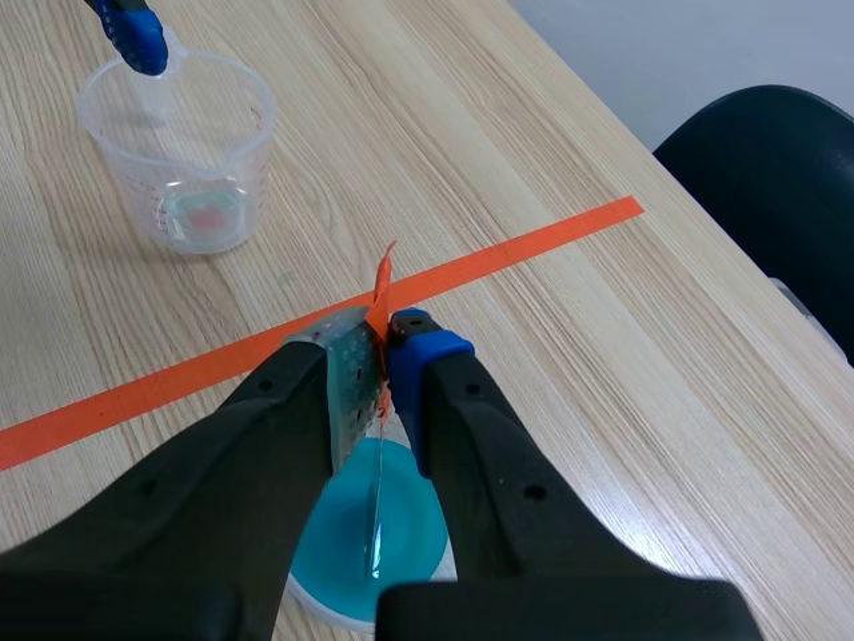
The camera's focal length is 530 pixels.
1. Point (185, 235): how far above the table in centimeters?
2.5cm
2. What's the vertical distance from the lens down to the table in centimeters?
29.0cm
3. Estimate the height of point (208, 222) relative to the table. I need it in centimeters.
3.9cm
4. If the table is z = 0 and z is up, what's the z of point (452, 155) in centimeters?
0.0cm
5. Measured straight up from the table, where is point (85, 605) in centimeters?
23.4cm
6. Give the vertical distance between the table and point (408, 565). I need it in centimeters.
1.8cm
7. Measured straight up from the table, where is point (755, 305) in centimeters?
0.0cm
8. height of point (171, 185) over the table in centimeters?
7.2cm
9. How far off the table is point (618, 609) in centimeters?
24.5cm
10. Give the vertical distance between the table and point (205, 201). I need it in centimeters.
5.7cm
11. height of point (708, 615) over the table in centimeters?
24.7cm
